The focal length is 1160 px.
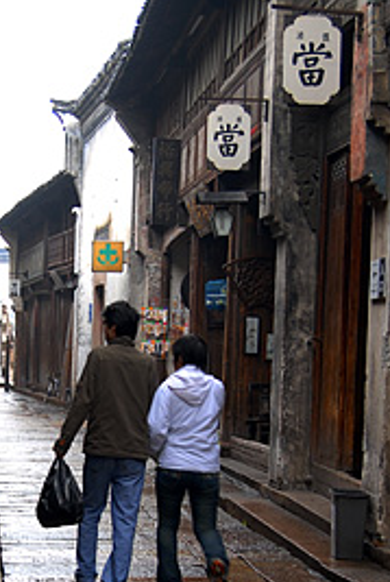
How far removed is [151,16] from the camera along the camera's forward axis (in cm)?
1731

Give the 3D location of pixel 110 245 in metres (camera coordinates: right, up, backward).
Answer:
(-1.68, 0.89, -23.01)

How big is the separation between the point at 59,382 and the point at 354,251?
20.8 m

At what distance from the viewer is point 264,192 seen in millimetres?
11805

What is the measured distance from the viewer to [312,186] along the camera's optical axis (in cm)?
1169

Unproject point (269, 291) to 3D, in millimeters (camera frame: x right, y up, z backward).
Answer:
(870, -9, -13911)

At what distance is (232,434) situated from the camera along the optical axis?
1472cm

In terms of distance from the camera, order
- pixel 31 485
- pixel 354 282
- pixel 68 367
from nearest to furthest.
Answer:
pixel 354 282 < pixel 31 485 < pixel 68 367

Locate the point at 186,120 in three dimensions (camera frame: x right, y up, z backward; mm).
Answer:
(-148, 2611, -18368)

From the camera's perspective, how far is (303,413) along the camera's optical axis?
1137 cm

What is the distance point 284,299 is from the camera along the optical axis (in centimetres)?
1162

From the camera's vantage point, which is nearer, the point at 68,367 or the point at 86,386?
the point at 86,386

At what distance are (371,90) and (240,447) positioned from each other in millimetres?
6630

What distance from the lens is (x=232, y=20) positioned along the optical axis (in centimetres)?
1535

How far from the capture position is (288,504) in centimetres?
1061

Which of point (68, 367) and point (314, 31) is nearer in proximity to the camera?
point (314, 31)

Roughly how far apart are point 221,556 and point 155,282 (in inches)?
541

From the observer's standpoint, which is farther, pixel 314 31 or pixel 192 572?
pixel 314 31

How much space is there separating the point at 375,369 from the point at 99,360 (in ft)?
7.86

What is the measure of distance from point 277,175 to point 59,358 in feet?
66.4

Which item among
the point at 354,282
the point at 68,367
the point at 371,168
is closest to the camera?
the point at 371,168

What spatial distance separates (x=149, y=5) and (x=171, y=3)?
32 centimetres

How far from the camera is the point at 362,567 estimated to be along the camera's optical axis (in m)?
7.86
